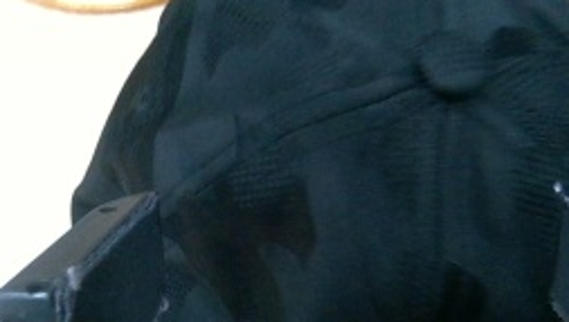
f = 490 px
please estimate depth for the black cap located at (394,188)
From the lens, the black cap located at (394,188) is about 0.090 m away.

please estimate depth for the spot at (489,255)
From the lens, the spot at (489,255) is about 0.089 m away.

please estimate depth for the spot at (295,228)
From the lens, the spot at (295,228) is about 0.093 m away.

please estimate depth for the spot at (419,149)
From the lens, the spot at (419,149) is about 0.090 m away.

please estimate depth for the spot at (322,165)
From the lens, the spot at (322,165) is about 0.092 m away.

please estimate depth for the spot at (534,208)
From the lens, the spot at (534,208) is about 0.089 m away.

